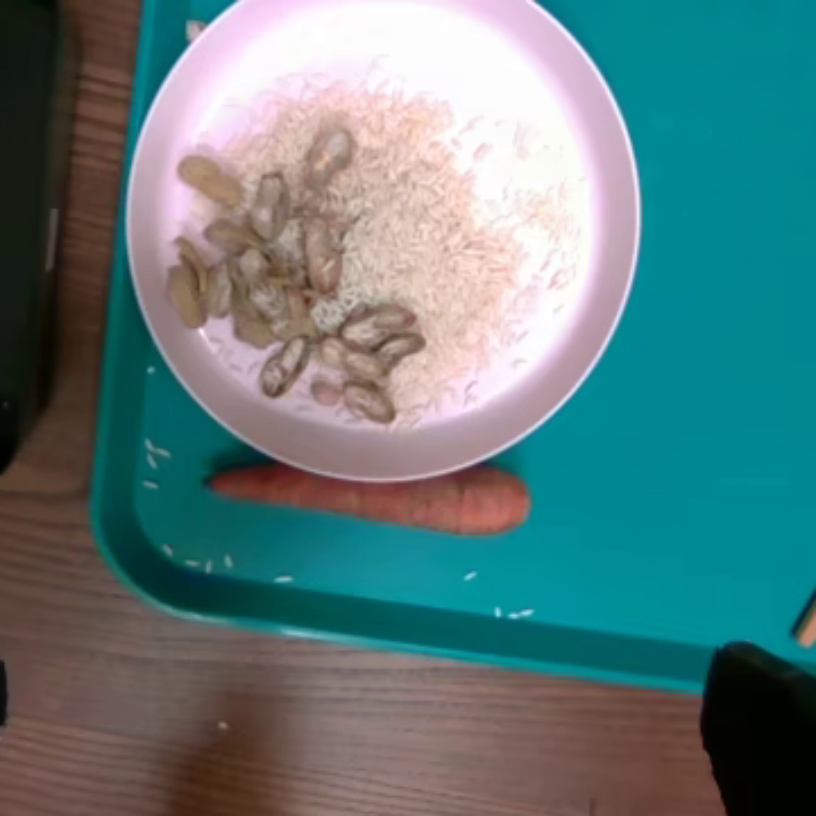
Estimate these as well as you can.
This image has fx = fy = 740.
In which direction and by how much should the end effector translate sideways to align with the white bowl at <481, 53>?
Right: 0.046 metres
Please say if the carrot at <472, 502> is on the left or right of the tool.
Right
How far must you still advance to be level with the white bowl at <481, 53>?
0.227 metres
From where this photo was taken, how far away is the carrot at <472, 502>?
0.289 metres
Should the arm shift up or down, in the image from its camera, to be aimed at the white bowl at <481, 53>?
Up
